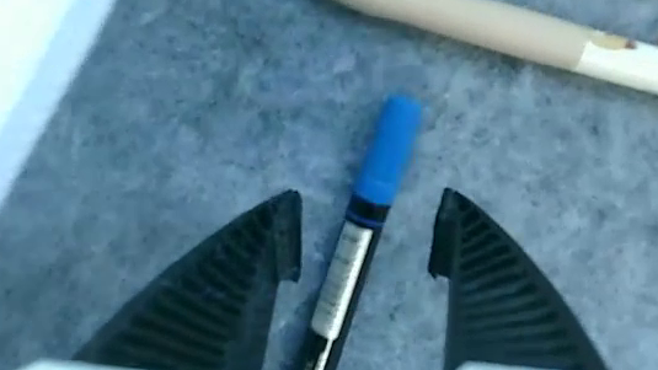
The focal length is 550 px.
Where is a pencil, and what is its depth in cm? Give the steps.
Location: (464, 19)
Edge pixels: (508, 54), (521, 8)
Size in pixels = √((521 − 508)² + (54 − 8)²) = 48 px
Real size ≈ 1.1 cm
Depth = focal length × real size ÷ size in pixels = 550 × 1.1 ÷ 48 = 12.6 cm
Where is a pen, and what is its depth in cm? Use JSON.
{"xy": [381, 154], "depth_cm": 13.3}
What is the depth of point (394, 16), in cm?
13.3
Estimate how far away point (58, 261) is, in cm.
14.4
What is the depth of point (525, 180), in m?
0.140
